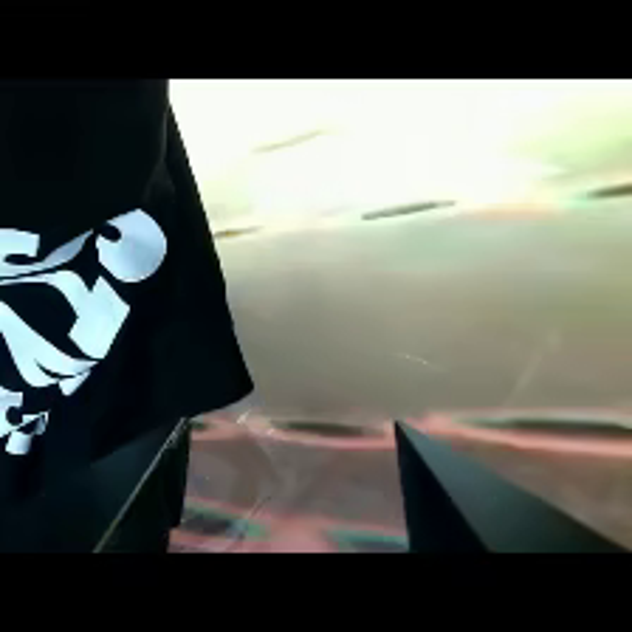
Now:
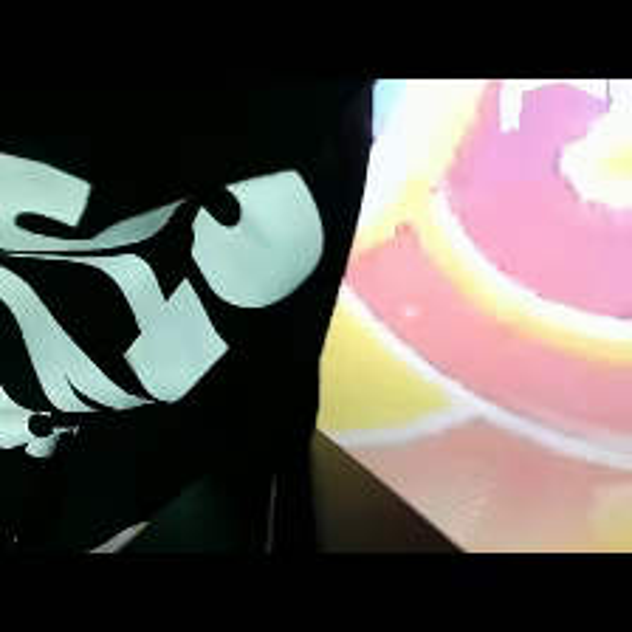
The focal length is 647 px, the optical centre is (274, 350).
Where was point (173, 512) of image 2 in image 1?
on the gripper
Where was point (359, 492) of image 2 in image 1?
on the gripper
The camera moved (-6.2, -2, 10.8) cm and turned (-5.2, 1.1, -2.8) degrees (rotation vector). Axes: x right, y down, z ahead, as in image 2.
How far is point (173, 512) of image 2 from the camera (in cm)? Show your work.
Same point in image 1: it moves with the camera, so can't triangulate
Depth by eye ≈ 13.6 cm
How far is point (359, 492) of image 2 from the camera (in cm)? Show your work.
Same point in image 1: it moves with the camera, so can't triangulate
Depth by eye ≈ 14.8 cm
